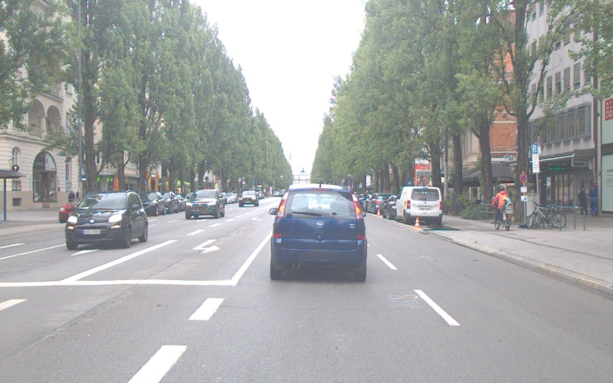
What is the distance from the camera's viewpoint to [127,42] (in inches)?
2485

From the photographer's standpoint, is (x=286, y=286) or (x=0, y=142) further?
(x=0, y=142)

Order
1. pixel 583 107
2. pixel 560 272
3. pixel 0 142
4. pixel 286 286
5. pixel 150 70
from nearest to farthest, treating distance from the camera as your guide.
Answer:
1. pixel 286 286
2. pixel 560 272
3. pixel 583 107
4. pixel 0 142
5. pixel 150 70

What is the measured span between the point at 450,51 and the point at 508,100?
7942mm

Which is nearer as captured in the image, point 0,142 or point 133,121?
point 0,142

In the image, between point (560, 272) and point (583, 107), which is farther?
point (583, 107)

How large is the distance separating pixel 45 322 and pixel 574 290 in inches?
323

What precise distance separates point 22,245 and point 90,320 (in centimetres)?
1458

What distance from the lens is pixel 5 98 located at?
32972 millimetres

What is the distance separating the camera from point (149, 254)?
17383mm

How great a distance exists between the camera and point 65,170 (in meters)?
65.9

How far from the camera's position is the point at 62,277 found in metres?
12.9

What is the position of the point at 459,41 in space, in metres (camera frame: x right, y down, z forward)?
(9.03, -8.43, 41.73)

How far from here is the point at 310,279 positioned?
462 inches

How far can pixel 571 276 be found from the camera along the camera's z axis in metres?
13.0

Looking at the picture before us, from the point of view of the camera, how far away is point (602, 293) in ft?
37.4

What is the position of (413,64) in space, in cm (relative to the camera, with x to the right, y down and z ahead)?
(728, -816, 4792)

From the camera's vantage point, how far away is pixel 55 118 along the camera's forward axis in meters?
64.8

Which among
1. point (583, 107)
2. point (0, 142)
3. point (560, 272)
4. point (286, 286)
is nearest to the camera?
point (286, 286)

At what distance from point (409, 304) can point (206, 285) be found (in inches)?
136

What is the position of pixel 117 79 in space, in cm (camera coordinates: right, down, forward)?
(-1386, -783, 5258)

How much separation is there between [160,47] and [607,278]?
206 feet

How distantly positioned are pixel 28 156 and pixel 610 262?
50.6 metres
